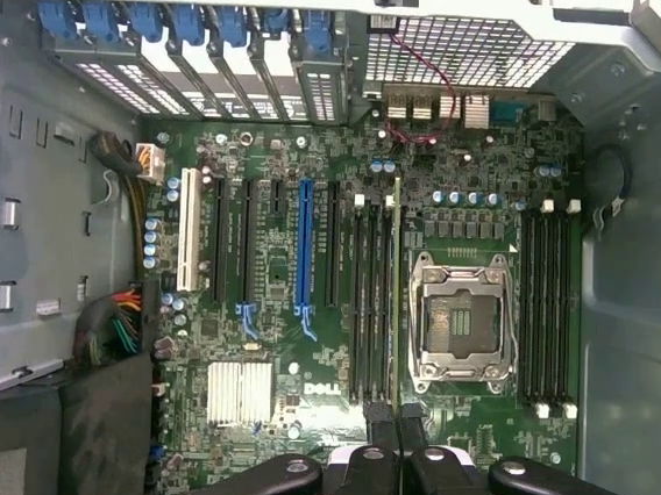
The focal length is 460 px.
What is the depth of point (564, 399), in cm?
33.1
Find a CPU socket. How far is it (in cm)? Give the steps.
Position in the image: (461, 331)
Opposite edges: (462, 267), (462, 380)
Apparent size = 380 - 267 = 113 px
Actual size: about 8.2 cm
Depth = focal length * actual size / apparent size = 460 * 8.2 / 113 = 33.4 cm
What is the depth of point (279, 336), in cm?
33.0
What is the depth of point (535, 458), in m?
0.337
